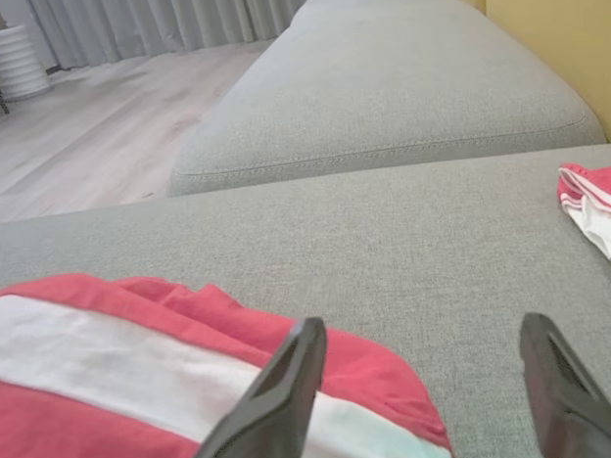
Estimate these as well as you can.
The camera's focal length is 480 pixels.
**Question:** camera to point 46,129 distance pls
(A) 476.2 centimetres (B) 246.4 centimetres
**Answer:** (B) 246.4 centimetres

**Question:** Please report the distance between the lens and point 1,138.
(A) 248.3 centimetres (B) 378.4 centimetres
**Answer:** (A) 248.3 centimetres

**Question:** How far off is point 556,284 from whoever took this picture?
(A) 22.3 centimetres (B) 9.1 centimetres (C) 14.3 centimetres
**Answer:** (A) 22.3 centimetres

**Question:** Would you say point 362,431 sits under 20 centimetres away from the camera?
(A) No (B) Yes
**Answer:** (B) Yes

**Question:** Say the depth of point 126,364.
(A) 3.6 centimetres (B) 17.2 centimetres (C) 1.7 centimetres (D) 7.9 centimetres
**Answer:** (B) 17.2 centimetres

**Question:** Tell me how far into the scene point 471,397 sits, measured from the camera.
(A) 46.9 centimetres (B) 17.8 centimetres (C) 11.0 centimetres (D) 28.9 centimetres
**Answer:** (B) 17.8 centimetres

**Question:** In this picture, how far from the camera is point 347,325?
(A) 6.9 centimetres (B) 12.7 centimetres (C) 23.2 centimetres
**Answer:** (C) 23.2 centimetres

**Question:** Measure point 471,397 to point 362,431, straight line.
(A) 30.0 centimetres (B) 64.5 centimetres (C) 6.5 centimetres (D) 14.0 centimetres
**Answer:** (C) 6.5 centimetres

